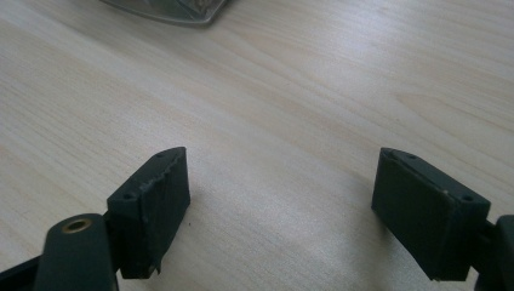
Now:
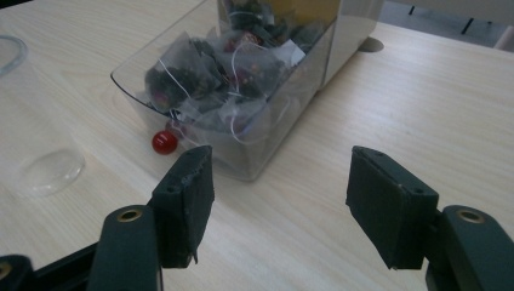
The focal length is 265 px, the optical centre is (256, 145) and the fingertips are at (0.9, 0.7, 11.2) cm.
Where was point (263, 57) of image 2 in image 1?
out of view
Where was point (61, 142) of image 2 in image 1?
out of view
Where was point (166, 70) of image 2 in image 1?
out of view
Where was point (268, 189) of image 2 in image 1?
[227, 35]
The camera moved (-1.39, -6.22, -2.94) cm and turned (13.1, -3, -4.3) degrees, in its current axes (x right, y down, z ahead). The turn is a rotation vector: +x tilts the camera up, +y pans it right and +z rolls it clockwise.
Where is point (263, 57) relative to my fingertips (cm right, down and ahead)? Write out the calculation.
In image 1: out of view, so can't triangulate
Depth ≈ 20.9 cm
Right of the camera = (x − centre x) × depth / focal length = (263 − 256) × 20.9 / 265 = 0.6 cm
Down from the camera = (y − centre y) × depth / focal length = (57 − 145) × 20.9 / 265 = -6.9 cm
From the fingertips = (right, down, depth) − fingertips = (0.6, -6.9, 20.9) − (0.9, 0.7, 11.2) = (-0.3, -7.6, 9.7) cm
Between the fingers? no
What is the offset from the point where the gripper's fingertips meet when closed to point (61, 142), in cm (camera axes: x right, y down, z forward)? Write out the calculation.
In image 1: out of view, so can't triangulate
Depth ≈ 18.6 cm
Right of the camera ≈ -13.9 cm
Down from the camera ≈ -0.2 cm
From the fingertips = (right, down, depth) − fingertips = (-13.9, -0.2, 18.6) − (0.9, 0.7, 11.2) = (-14.8, -0.9, 7.4) cm
Between the fingers? no
